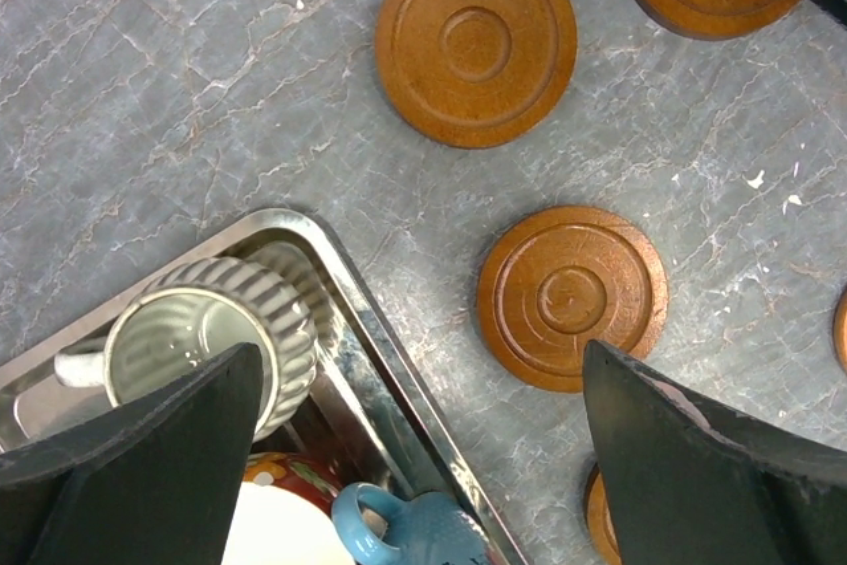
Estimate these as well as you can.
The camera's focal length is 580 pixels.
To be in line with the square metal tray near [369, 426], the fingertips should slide 1.3 inches left.
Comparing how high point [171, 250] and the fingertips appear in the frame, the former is higher.
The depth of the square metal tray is 14.0 inches.
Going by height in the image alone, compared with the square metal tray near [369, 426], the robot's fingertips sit higher.
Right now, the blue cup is 6.8 inches from the gripper tips.
